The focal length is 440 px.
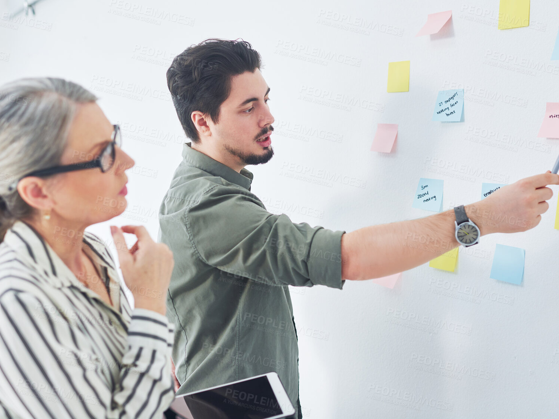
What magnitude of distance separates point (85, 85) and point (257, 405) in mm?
2002

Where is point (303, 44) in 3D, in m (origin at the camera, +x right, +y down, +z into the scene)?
(0.08, -0.50, 1.36)

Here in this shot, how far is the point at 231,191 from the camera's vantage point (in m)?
0.93

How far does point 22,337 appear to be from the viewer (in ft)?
1.63

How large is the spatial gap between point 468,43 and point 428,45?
0.10m

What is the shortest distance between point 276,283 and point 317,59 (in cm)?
76

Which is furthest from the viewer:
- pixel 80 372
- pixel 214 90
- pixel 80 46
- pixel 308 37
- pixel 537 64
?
pixel 80 46

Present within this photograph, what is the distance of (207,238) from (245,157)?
0.28 meters

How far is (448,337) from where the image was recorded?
1090 mm

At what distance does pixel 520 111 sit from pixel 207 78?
722 millimetres

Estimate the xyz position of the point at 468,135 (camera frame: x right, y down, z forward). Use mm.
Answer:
(442, -173, 1031)

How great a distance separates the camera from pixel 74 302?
567mm

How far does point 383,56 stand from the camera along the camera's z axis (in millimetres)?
1166

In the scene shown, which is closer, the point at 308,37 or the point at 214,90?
the point at 214,90

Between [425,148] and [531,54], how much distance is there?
11.7 inches

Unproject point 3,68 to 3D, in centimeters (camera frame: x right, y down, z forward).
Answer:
(-161, -82, 262)

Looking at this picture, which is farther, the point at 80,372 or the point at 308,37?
the point at 308,37

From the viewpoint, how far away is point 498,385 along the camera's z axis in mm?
1009

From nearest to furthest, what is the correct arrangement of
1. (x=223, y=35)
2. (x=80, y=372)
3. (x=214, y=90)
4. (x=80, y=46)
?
(x=80, y=372) < (x=214, y=90) < (x=223, y=35) < (x=80, y=46)

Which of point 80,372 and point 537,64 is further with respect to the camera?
point 537,64

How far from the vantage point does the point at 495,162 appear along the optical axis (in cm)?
99

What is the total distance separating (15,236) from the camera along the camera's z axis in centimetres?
55

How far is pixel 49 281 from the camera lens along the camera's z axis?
1.79ft
